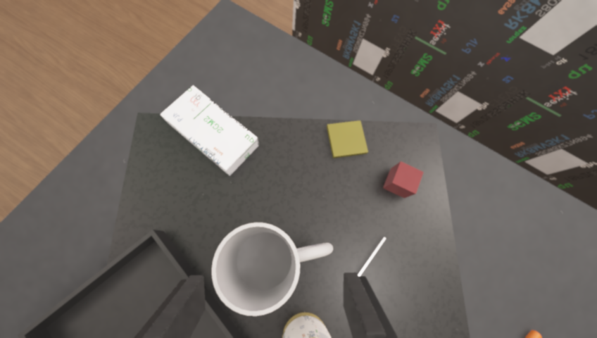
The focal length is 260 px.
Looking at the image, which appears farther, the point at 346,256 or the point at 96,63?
the point at 96,63

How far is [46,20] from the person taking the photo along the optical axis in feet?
3.740

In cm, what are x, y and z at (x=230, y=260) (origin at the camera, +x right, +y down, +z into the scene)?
(-6.8, 9.1, 25.9)

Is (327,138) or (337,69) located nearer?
(327,138)

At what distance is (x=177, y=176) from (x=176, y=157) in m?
0.026

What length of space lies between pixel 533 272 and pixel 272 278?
319 millimetres

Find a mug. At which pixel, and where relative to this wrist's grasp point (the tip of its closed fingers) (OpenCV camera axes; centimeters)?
[259,267], offset (-3.4, 5.8, 18.0)

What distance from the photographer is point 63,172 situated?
319 millimetres

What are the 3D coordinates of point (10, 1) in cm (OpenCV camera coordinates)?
(-128.1, -74.8, 115.7)

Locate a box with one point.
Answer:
(210, 129)

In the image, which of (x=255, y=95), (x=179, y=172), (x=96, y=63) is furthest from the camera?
(x=96, y=63)

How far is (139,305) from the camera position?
281 millimetres

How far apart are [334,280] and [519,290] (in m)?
0.224

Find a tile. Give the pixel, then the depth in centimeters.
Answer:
[346, 139], 34.6 centimeters

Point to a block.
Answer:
(403, 179)

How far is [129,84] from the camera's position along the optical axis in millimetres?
1078

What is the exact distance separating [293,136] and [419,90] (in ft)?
1.517

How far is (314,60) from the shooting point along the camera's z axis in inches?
15.24

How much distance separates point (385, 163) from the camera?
34.7 cm

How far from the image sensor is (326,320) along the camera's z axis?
0.290m

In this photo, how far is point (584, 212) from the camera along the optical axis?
0.345m
